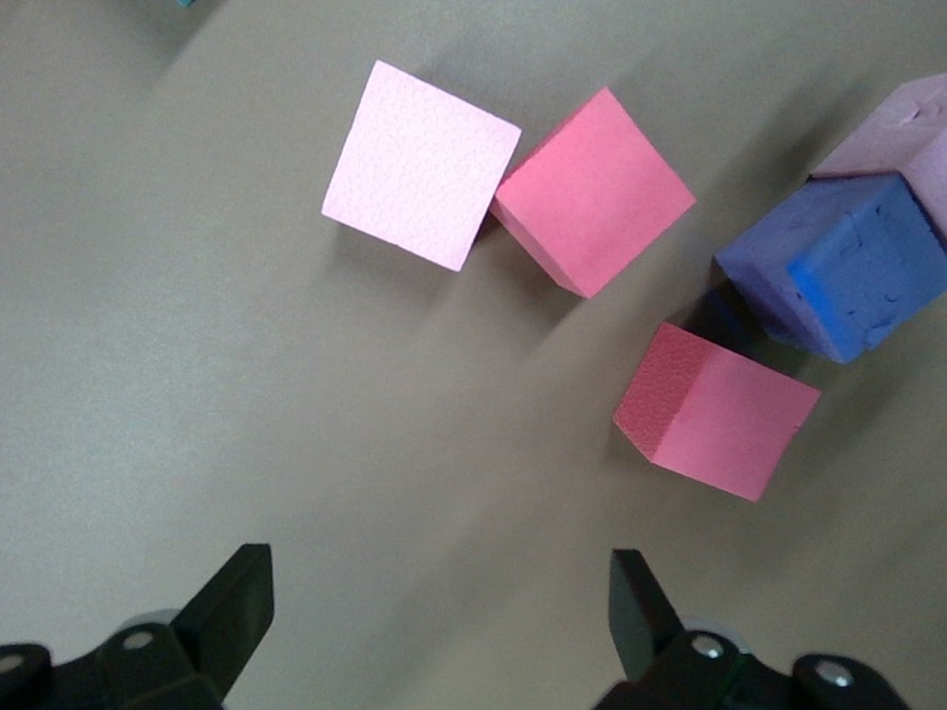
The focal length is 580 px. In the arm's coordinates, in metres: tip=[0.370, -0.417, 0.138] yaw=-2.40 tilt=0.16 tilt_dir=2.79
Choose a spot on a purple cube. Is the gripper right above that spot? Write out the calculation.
Purple cube: at (850, 266)
Spot straight below the gripper: (438, 416)
Offset right in the image ≈ 0.178 m
Offset up in the image ≈ 0.079 m
Image right, in the arm's axes = (cos(yaw), sin(yaw)) = (cos(-2.40), sin(-2.40)) = (-0.737, -0.675)
Image up, in the arm's axes = (-sin(yaw), cos(yaw)) = (0.675, -0.737)
Move = offset right · image right + offset up · image up = 0.178 · (-0.737, -0.675) + 0.079 · (0.675, -0.737) = (-0.078, -0.178) m
New position = tip + move = (0.370, -0.417) + (-0.078, -0.178) = (0.292, -0.595) m
Distance to move = √((-0.078)² + (-0.178)²) = 0.194 m
Lined up (within 0.02 m)? 0.194 ≥ 0.02, so no
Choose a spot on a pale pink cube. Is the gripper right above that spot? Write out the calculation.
Pale pink cube: at (422, 164)
Spot straight below the gripper: (438, 416)
Offset right in the image ≈ -0.003 m
Offset up in the image ≈ 0.121 m
Image right, in the arm's axes = (cos(yaw), sin(yaw)) = (cos(-2.40), sin(-2.40)) = (-0.737, -0.675)
Image up, in the arm's axes = (-sin(yaw), cos(yaw)) = (0.675, -0.737)
Move = offset right · image right + offset up · image up = -0.003 · (-0.737, -0.675) + 0.121 · (0.675, -0.737) = (0.084, -0.087) m
New position = tip + move = (0.370, -0.417) + (0.084, -0.087) = (0.454, -0.504) m
Distance to move = √(0.084² + (-0.087)²) = 0.121 m
Lined up (within 0.02 m)? 0.121 ≥ 0.02, so no
